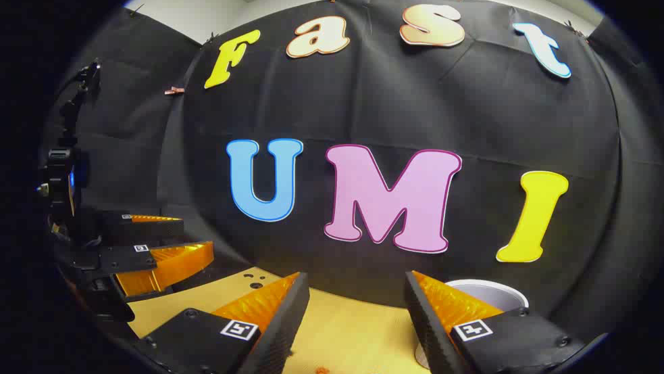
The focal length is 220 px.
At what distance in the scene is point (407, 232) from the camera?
0.540 metres

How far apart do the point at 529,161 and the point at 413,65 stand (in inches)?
16.69

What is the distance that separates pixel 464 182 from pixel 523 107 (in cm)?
29.0

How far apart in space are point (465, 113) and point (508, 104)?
135 millimetres

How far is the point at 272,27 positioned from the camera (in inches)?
24.42

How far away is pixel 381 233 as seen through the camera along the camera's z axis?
1.881 ft

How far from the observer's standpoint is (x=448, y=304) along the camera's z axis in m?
0.088

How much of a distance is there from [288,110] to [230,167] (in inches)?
12.99

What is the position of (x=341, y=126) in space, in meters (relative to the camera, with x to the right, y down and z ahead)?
(0.024, -0.188, 0.575)

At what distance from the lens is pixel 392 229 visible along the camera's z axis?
21.97 inches

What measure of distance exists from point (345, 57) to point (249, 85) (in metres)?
0.372

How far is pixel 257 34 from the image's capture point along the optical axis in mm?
641

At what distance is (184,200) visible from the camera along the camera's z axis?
81.3cm

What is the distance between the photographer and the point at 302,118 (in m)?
0.623

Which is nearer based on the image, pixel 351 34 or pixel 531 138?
pixel 531 138

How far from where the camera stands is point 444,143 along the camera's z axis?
0.465m

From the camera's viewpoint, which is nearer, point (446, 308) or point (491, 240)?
point (446, 308)

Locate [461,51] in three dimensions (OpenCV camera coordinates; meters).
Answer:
(0.336, -0.419, 0.392)

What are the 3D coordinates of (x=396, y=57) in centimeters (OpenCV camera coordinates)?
(16.6, -40.8, 47.7)

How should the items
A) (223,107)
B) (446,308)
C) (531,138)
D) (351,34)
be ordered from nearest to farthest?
(446,308)
(531,138)
(351,34)
(223,107)

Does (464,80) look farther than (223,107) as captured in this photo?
No

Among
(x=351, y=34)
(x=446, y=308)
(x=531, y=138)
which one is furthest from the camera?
(x=351, y=34)

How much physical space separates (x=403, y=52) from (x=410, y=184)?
0.422 meters
